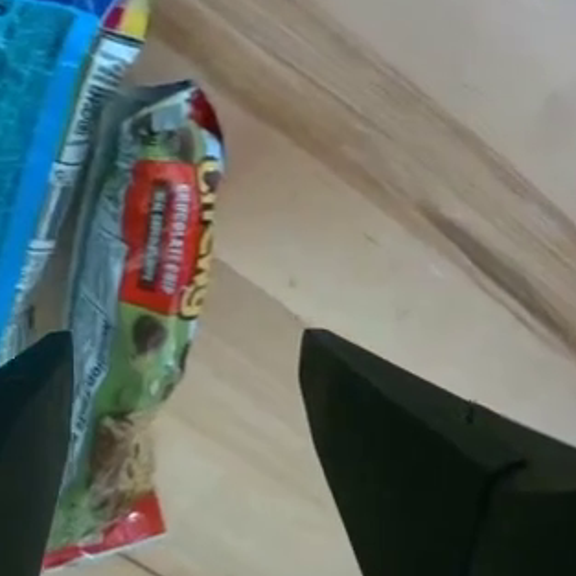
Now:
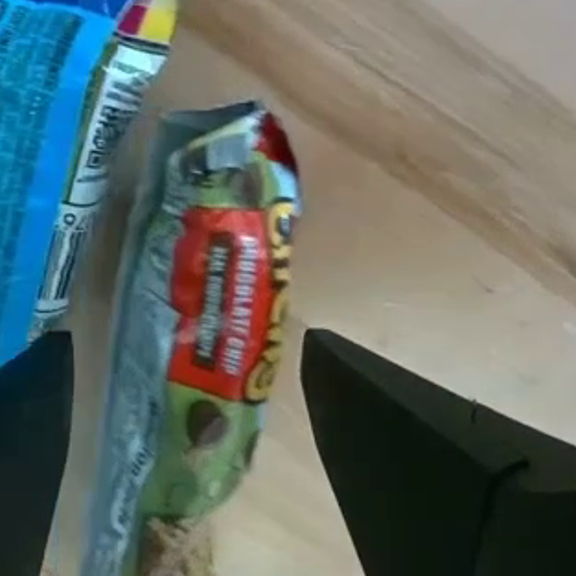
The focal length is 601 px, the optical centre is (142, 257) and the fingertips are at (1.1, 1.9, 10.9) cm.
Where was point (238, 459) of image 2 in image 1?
[174, 363]
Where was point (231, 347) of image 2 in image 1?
[169, 272]
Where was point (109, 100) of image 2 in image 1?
[95, 81]
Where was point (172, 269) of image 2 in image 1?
[122, 211]
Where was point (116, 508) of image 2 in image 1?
[75, 417]
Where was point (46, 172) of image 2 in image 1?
[43, 136]
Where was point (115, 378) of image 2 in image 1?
[73, 308]
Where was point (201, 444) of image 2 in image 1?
[145, 351]
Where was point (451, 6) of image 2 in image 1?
[343, 14]
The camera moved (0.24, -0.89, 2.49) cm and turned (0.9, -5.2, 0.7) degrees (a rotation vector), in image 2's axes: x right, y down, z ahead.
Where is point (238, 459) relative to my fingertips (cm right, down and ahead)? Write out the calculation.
Same point in image 1: (174, 363)
Lens distortion: small
Without the rotation = (174, 363) rotated by (-0.9, 5.2, -0.7) degrees = (231, 373)
Parallax in y = 373 - 459 = -86 px
Pixels from centre = 373 - 257 = 116 px
Depth = (focal length * move down - pixels from centre * move ahead) / parallax = (601 * (-0.89) - 116 * 2.49) / (-86) = (-534.89 - 288.84) / (-86) = -823.73 / (-86) = 9.6 cm
Right of the camera = (x - centre x) * depth / focal length = (238 - 142) * 9.6 / 601 = 1.5 cm
Down from the camera = (y - centre y) * depth / focal length = (459 - 257) * 9.6 / 601 = 3.2 cm
Offset = (right, down, depth) - fingertips = (1.5, 3.2, 9.6) - (1.1, 1.9, 10.9) = (0.4, 1.3, -1.3) cm
Between the fingers? yes
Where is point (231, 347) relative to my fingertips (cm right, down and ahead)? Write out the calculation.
Same point in image 1: (169, 272)
Lens distortion: small
Without the rotation = (169, 272) rotated by (-0.9, 5.2, -0.7) degrees = (224, 281)
Parallax in y = 281 - 347 = -66 px
Pixels from centre = 281 - 257 = 24 px
Depth = (focal length * move down - pixels from centre * move ahead) / parallax = (601 * (-0.89) - 24 * 2.49) / (-66) = (-534.89 - 59.76) / (-66) = -594.65 / (-66) = 9.0 cm
Right of the camera = (x - centre x) * depth / focal length = (231 - 142) * 9.0 / 601 = 1.3 cm
Down from the camera = (y - centre y) * depth / focal length = (347 - 257) * 9.0 / 601 = 1.3 cm
Offset = (right, down, depth) - fingertips = (1.3, 1.3, 9.0) - (1.1, 1.9, 10.9) = (0.2, -0.6, -1.9) cm
Between the fingers? maybe
